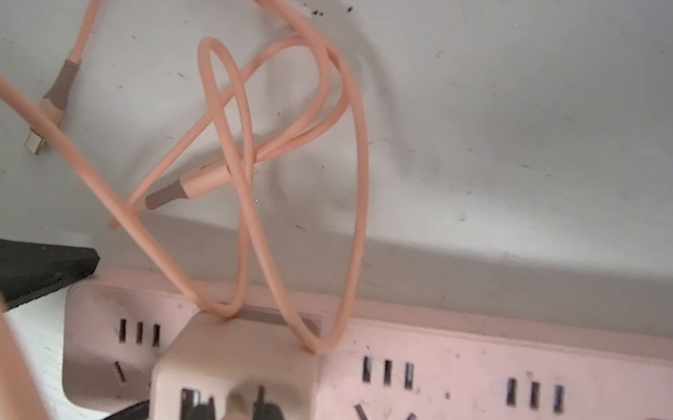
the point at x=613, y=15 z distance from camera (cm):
18.4
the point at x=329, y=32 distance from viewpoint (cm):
18.2
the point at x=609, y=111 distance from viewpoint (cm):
18.7
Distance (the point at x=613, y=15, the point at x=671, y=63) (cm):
2.3
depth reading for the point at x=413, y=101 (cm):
18.6
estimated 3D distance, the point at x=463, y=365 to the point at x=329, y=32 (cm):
11.5
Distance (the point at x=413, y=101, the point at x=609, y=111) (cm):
6.4
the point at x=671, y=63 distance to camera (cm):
18.6
